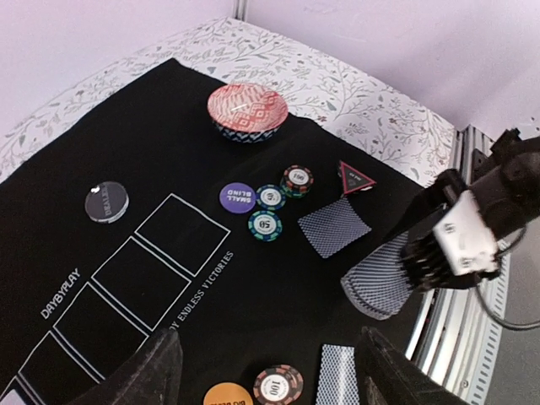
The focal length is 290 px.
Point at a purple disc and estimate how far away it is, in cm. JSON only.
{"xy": [237, 196], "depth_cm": 36.8}
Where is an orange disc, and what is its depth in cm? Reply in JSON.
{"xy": [225, 392], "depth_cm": 23.5}
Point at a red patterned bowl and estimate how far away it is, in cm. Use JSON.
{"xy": [248, 111], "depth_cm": 45.0}
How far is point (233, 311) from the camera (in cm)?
28.8
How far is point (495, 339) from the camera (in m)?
0.29
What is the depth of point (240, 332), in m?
0.28
